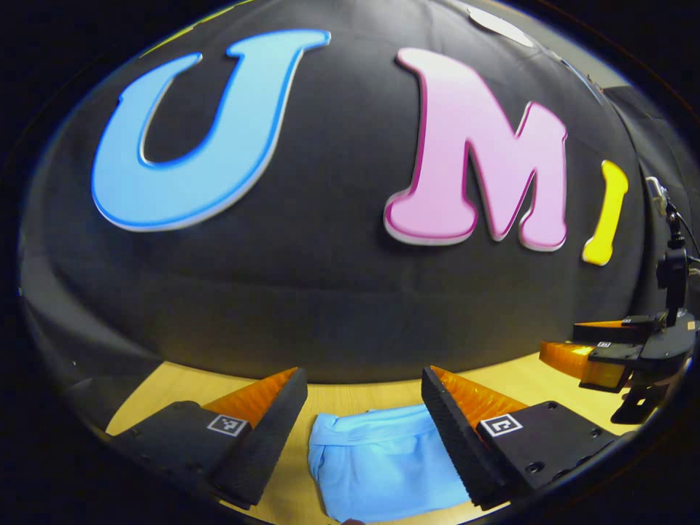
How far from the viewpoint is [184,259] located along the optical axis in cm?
21.5

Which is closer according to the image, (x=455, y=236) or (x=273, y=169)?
(x=273, y=169)

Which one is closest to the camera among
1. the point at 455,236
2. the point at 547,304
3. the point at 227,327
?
the point at 455,236

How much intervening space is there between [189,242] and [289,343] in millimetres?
189

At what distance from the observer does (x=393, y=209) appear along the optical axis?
221 millimetres

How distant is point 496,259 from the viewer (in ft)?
0.860

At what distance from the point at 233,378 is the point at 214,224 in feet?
1.106

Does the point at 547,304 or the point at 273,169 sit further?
the point at 547,304

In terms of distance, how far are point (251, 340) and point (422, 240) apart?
25.9 centimetres

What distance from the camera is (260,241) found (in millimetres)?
219

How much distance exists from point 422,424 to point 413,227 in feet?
1.095

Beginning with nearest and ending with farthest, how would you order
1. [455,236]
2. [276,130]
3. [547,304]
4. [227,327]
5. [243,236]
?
[276,130]
[243,236]
[455,236]
[227,327]
[547,304]

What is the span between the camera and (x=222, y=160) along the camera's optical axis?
0.181 metres

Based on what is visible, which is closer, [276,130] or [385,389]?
[276,130]

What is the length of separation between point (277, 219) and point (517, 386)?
521 millimetres

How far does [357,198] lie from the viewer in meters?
0.216

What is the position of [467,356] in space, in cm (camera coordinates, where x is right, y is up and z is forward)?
(20.1, -18.8, 34.4)

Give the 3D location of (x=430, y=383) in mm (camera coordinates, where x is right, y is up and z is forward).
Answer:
(44, -77, 111)

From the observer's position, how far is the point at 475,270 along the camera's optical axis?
0.263m

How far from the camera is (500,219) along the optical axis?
0.789 feet

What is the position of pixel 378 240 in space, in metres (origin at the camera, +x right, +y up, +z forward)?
(0.028, 0.025, 0.233)

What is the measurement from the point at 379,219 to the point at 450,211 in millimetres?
79

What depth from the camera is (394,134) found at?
199 mm
